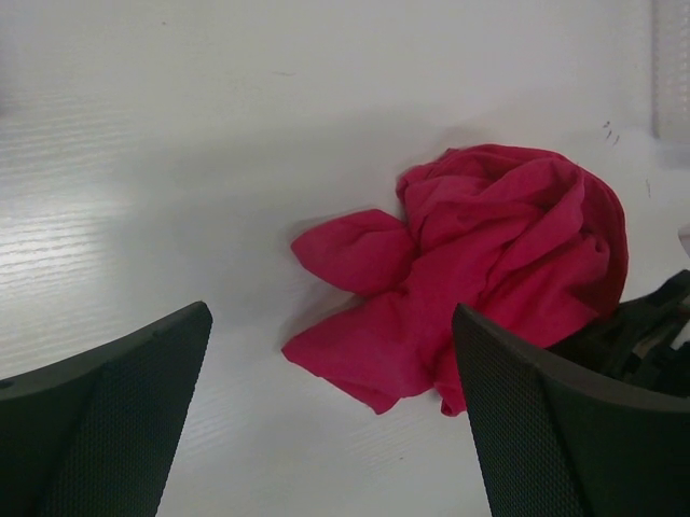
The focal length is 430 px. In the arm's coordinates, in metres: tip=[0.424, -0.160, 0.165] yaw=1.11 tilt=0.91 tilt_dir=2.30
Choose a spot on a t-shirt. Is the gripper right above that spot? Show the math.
T-shirt: pixel (485, 270)
Going straight down, the gripper lands at: (239, 274)
Error right in the picture: about 0.164 m
Error up in the picture: about 0.002 m
Picture right, in the arm's axes = (cos(yaw), sin(yaw)) = (cos(1.11), sin(1.11)) = (0.445, 0.896)
Picture up, in the arm's axes = (-sin(yaw), cos(yaw)) = (-0.896, 0.445)
Move = error right * picture right + error up * picture up = 0.164 * (0.445, 0.896) + 0.002 * (-0.896, 0.445) = (0.071, 0.148) m
Goal = tip + move = (0.424, -0.160) + (0.071, 0.148) = (0.495, -0.012) m
Distance to move = sqrt(0.071^2 + 0.148^2) = 0.164 m
Lined up (within 0.02 m)? 0.164 >= 0.02, so no
